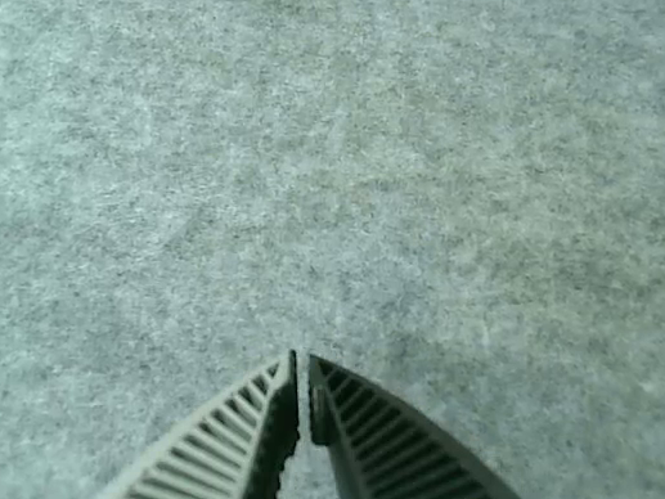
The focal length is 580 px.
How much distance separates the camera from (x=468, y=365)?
0.586 feet

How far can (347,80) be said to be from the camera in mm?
204

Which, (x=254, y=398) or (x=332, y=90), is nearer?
(x=254, y=398)

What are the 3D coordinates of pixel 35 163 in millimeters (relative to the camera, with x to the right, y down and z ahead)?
(-98, -28, 196)

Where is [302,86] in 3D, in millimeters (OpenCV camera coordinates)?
(-10, -56, 204)

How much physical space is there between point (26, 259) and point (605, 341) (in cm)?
18.4

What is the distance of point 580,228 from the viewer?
0.189 m

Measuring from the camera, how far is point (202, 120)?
0.659ft

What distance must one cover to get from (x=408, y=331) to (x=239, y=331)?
53 millimetres

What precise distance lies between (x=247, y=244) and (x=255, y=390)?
0.267 feet

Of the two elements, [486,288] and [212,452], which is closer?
[212,452]

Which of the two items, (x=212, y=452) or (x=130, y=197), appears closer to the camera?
(x=212, y=452)

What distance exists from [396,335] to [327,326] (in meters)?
0.022

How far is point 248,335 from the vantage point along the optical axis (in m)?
0.182

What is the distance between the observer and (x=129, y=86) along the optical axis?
0.675ft

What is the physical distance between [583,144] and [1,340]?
0.645 ft

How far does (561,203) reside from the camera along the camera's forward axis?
0.627ft

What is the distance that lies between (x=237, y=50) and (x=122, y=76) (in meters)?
0.041

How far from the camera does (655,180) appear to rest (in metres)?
0.193

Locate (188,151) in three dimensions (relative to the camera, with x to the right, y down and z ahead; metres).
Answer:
(-0.048, -0.033, 0.198)

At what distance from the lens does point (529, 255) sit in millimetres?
186
